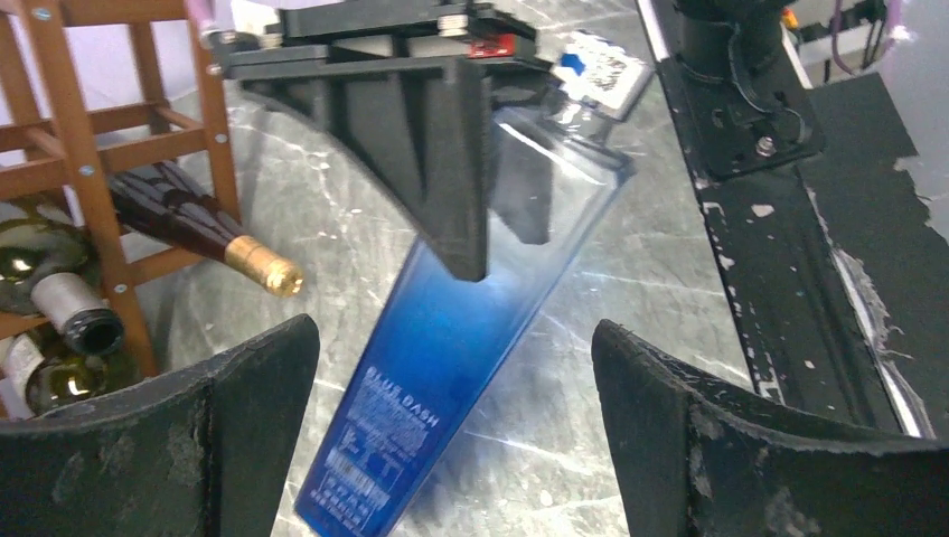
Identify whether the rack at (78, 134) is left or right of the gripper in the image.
Left.
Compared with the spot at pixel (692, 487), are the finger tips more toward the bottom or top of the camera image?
Top.
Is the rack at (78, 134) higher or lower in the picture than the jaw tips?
Higher.
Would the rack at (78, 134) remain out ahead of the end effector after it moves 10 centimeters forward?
Yes.
